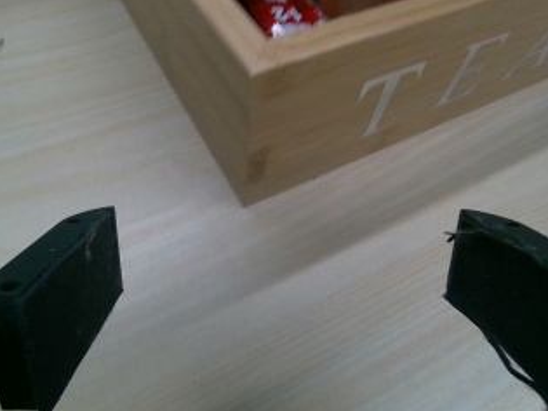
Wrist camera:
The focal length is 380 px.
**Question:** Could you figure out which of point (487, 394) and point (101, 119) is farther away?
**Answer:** point (101, 119)

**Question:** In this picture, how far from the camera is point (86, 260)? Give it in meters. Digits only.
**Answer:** 0.074

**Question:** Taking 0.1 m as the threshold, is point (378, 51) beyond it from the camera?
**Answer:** yes

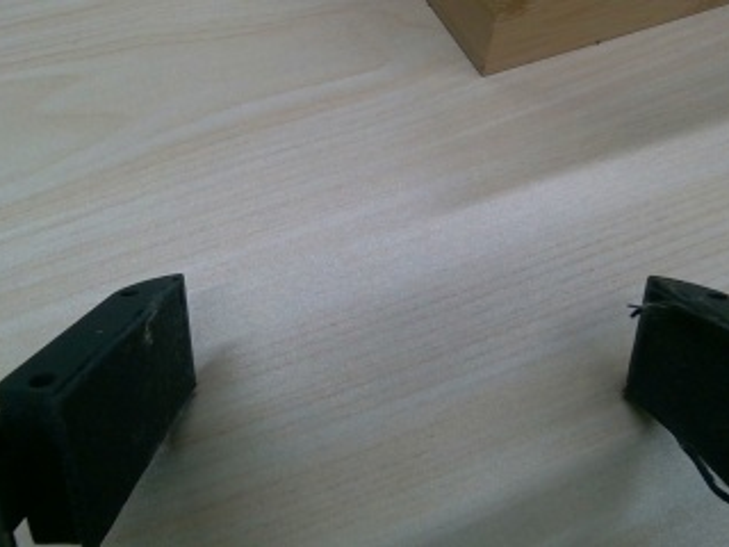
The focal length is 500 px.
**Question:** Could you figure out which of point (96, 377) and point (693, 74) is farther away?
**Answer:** point (693, 74)

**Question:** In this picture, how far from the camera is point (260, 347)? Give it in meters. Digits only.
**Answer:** 0.100

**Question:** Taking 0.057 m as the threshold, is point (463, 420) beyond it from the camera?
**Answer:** yes

